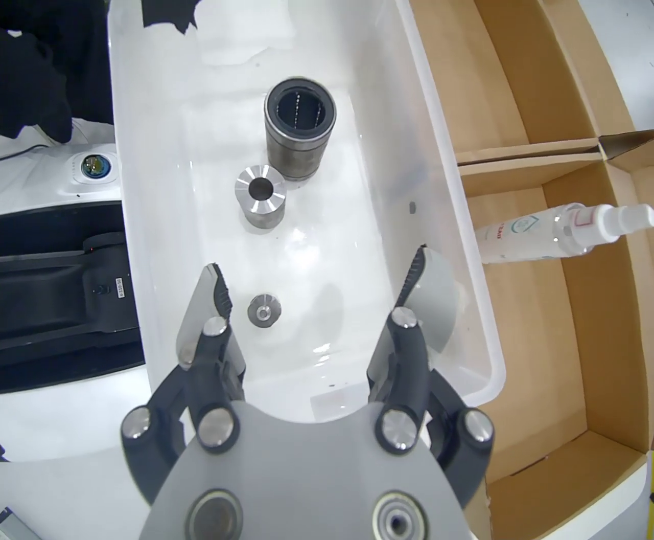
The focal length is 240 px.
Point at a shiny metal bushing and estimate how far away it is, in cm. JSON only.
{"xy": [260, 195], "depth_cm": 19.2}
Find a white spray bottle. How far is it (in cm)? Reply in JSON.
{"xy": [552, 230], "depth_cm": 16.8}
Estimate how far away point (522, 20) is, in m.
0.244
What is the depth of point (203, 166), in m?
0.223
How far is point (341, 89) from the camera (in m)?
0.248
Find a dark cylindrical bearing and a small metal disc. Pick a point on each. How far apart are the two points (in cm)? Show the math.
Dark cylindrical bearing: pixel (301, 133), depth ~ 16.7 cm
Small metal disc: pixel (263, 309), depth ~ 17.6 cm
Offset in the image plane ~ 12.6 cm
Depth offset = 17.6 - 16.7 = 0.9 cm
Straight-line distance = sqrt(offset in the image plane**2 + depth offset**2) = sqrt(12.6**2 + 0.9**2) = 12.6 cm
